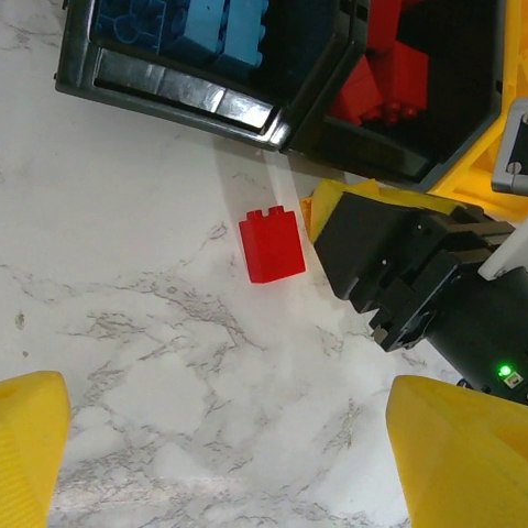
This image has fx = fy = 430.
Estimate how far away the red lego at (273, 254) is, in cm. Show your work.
Actual span ≈ 3.8 cm
Opposite edges: (266, 216), (278, 278)
Span in pixels = √((278 − 266)² + (278 − 216)²) = 63 px
Distance = focal length × actual span / span in pixels = 430 × 3.8 / 63 = 25.9 cm
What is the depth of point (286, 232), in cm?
25.8
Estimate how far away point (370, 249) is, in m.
0.211
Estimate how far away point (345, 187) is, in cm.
25.5
